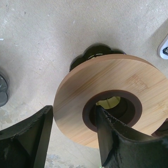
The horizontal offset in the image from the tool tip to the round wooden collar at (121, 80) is 4.3 cm to the right.
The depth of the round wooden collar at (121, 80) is 11.8 cm.
